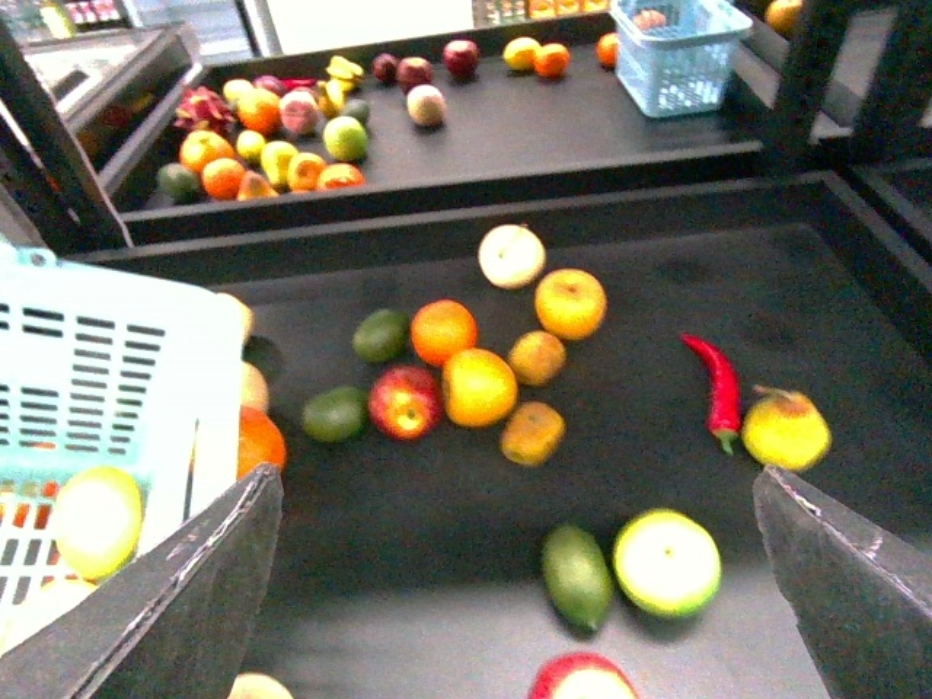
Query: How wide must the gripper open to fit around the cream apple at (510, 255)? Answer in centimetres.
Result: around 9 cm
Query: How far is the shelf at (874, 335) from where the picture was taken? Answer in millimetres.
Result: around 688 mm
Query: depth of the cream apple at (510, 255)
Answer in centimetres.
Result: around 78 cm
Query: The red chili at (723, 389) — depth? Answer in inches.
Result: around 25 in
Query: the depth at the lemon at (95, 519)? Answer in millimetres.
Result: around 419 mm
